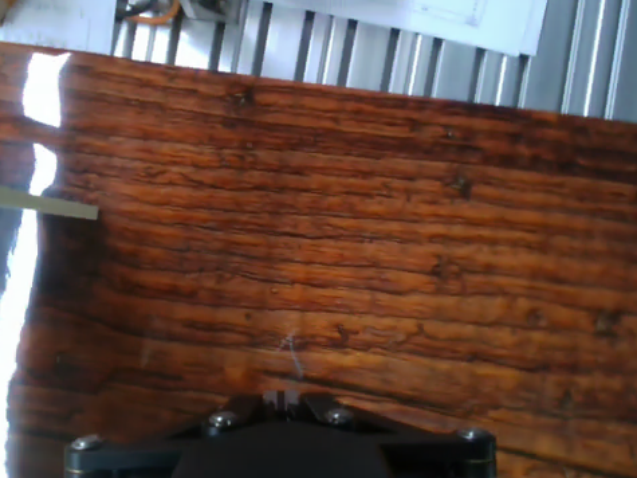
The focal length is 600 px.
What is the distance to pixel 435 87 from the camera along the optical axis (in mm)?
560

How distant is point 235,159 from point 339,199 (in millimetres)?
103

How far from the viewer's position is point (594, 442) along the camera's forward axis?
1.814 feet

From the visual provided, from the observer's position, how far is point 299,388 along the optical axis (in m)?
0.547

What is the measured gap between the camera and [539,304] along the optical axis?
0.555 meters

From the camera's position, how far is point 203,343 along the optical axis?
54.7 centimetres

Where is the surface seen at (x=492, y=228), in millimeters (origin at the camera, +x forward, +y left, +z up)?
(556, -158, 9)

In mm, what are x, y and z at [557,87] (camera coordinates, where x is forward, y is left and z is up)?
(563, -217, 138)

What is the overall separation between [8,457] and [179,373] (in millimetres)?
170

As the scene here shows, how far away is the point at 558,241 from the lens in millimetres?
557

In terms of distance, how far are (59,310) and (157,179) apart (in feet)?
0.488

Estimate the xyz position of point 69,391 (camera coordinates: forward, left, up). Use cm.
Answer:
(54.2, 22.5, -13.8)

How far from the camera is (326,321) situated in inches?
21.66

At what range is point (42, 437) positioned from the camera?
1.773ft

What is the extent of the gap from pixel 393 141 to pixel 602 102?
0.192 metres

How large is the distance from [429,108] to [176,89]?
23.3 centimetres

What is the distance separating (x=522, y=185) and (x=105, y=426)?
1.426ft

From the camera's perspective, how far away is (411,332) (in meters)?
0.552
